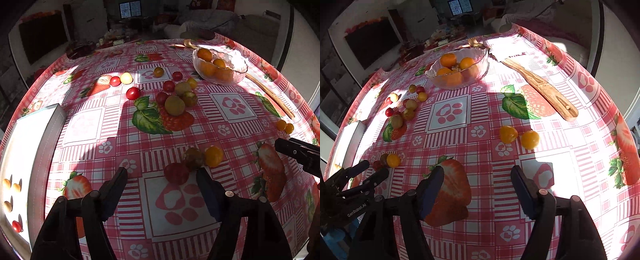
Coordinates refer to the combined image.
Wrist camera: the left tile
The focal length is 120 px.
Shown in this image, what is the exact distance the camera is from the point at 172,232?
8.8 centimetres

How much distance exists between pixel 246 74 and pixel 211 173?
0.29 m

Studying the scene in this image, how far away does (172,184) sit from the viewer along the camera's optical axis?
0.378 feet

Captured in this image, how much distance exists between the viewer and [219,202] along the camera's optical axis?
62 mm

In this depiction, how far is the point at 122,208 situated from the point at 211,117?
0.521ft

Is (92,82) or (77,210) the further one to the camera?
(92,82)

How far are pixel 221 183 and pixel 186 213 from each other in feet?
0.16

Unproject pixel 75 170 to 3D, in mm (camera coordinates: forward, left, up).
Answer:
(124, 108, -43)

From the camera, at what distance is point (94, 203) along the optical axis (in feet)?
0.19

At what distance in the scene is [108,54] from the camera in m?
0.38

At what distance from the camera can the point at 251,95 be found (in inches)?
7.80

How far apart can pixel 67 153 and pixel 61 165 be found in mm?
19

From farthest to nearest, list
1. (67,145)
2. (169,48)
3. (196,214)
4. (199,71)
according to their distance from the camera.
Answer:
(169,48), (199,71), (67,145), (196,214)

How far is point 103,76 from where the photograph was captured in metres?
0.25

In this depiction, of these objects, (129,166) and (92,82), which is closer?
(129,166)

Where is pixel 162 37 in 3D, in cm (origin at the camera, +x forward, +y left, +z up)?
(226.2, -2.3, 236.0)

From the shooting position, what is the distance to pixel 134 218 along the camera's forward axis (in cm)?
9.7
